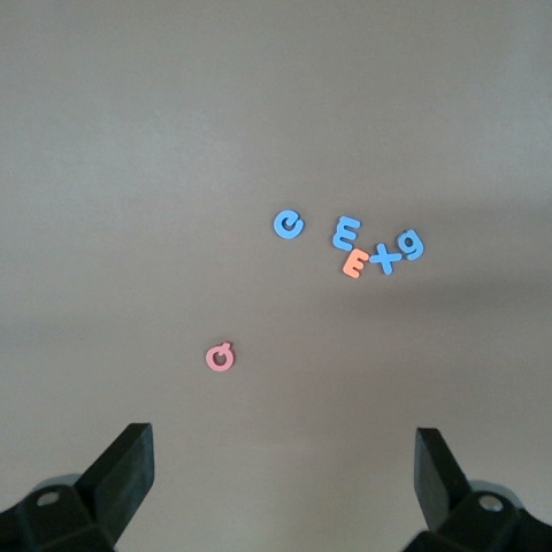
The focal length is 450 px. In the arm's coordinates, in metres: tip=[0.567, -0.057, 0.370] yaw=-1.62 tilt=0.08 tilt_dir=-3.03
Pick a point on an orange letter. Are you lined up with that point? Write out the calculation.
Orange letter: at (353, 265)
Spot straight below the gripper: (300, 280)
Gap right in the image ~ 0.062 m
Gap up in the image ~ 0.018 m
Image right, in the arm's axes = (cos(yaw), sin(yaw)) = (cos(-1.62), sin(-1.62)) = (-0.049, -0.999)
Image up, in the arm's axes = (-sin(yaw), cos(yaw)) = (0.999, -0.049)
Move = gap right * image right + gap up * image up = 0.062 * (-0.049, -0.999) + 0.018 * (0.999, -0.049) = (0.015, -0.063) m
Goal = tip + move = (0.567, -0.057) + (0.015, -0.063) = (0.582, -0.120) m
Distance to move = sqrt(0.015**2 + (-0.063)**2) = 0.065 m
Lined up (within 0.02 m)? 0.065 >= 0.02, so no
